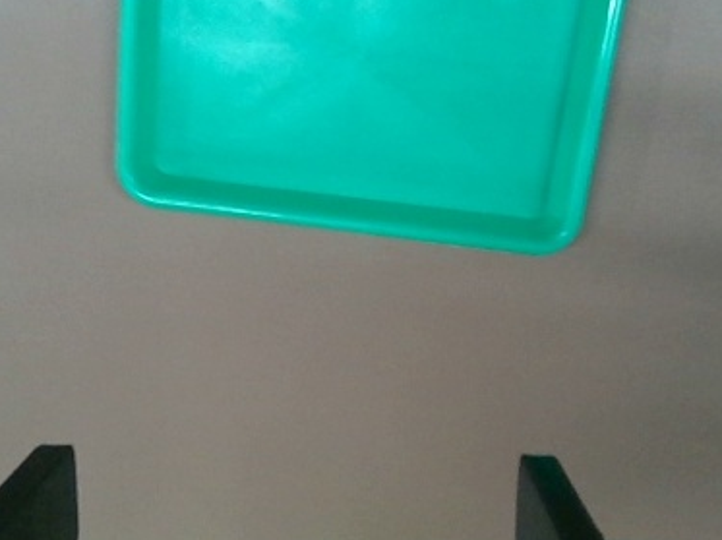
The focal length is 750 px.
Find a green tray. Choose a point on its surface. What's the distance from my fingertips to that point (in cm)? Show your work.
Where the fingertips would meet: pixel (297, 497), depth ≈ 16.4 cm
Green tray: pixel (374, 47), depth ≈ 53.3 cm
Forward = object depth - fingertip depth = 53.3 - 16.4 = 36.9 cm
Right of the fingertips ≈ 3.1 cm
Down from the fingertips ≈ -18.0 cm
Straight-line distance = √(forward² + right² + down²) = √(36.9² + 3.1² + (-18.0)²) = 41.2 cm
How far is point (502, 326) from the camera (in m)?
0.58
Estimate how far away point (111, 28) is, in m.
0.54
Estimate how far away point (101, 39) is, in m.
0.55
